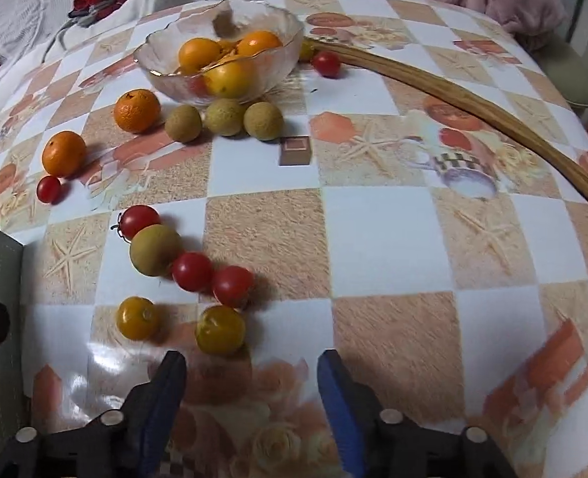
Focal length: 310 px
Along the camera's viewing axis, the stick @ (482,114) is 19 cm out.
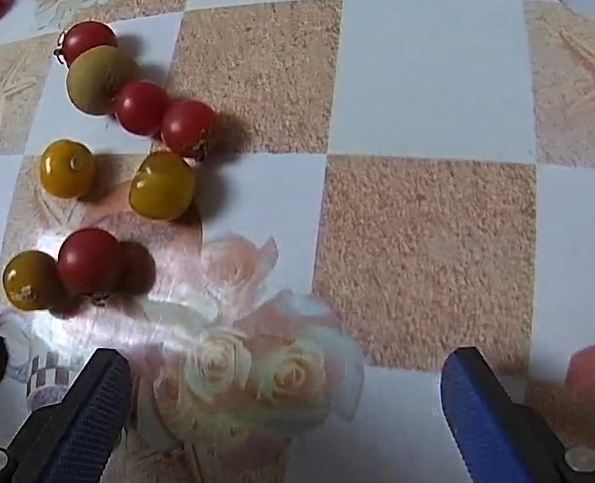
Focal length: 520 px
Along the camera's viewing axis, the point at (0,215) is 19 cm out.
